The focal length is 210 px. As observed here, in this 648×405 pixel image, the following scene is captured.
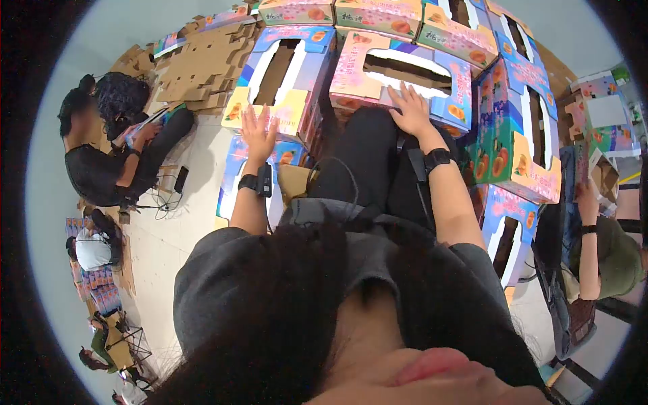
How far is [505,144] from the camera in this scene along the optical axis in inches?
15.37

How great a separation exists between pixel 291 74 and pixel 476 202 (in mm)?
637

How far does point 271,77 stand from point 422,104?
47.6 cm

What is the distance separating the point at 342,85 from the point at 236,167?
397 millimetres

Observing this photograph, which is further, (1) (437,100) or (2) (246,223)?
(1) (437,100)

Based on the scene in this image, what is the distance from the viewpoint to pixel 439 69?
458mm

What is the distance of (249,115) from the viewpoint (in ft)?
1.585

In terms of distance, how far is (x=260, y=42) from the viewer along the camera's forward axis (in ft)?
1.610

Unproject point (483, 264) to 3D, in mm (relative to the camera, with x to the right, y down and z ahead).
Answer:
(205, 92, 234)

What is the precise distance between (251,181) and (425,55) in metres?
0.592

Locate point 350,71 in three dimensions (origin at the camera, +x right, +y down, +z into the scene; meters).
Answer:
(0.026, -0.343, 0.476)

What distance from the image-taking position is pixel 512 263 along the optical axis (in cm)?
44.7

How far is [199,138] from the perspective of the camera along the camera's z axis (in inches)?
38.96

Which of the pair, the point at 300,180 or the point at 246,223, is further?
the point at 300,180

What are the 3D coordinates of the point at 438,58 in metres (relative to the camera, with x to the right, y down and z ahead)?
(0.291, -0.419, 0.455)

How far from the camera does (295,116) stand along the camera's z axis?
48.6 cm

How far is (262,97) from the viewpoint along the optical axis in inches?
22.55

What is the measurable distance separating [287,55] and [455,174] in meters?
0.629

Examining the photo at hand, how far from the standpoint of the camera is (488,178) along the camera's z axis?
46.5 centimetres

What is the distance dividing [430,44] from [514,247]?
2.157 feet
